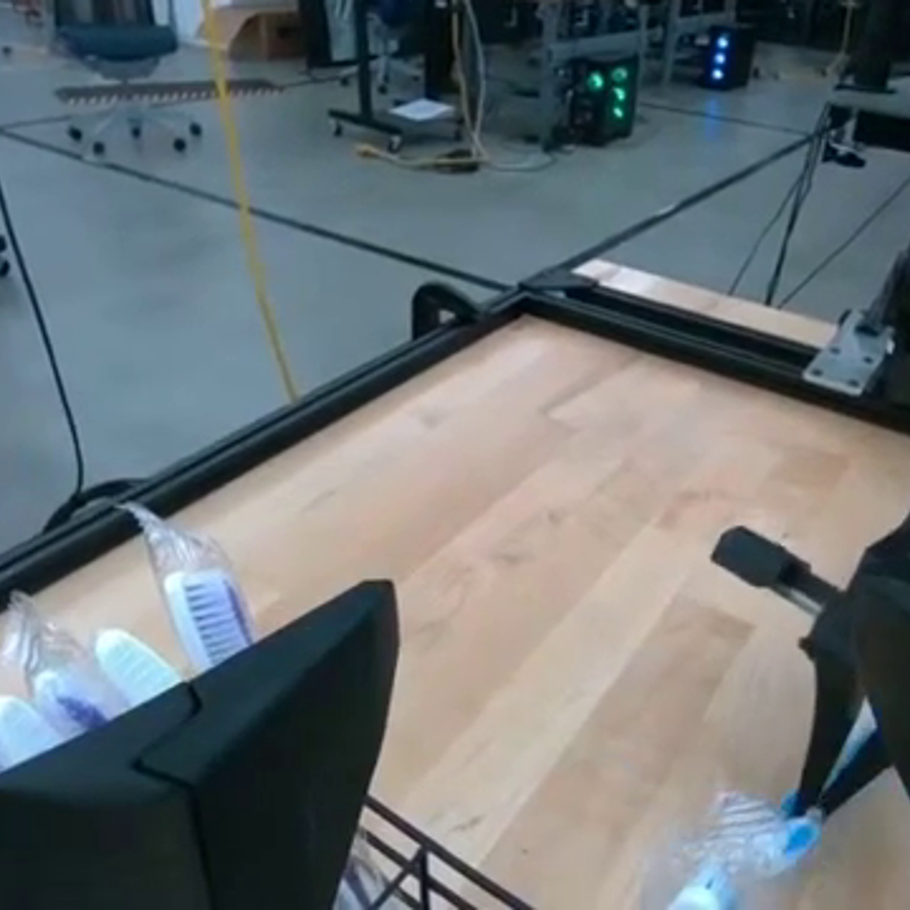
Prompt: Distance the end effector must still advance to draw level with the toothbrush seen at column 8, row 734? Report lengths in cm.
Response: 4.7 cm

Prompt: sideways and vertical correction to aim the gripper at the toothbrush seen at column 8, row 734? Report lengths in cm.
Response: 12.5 cm left, 5.9 cm down

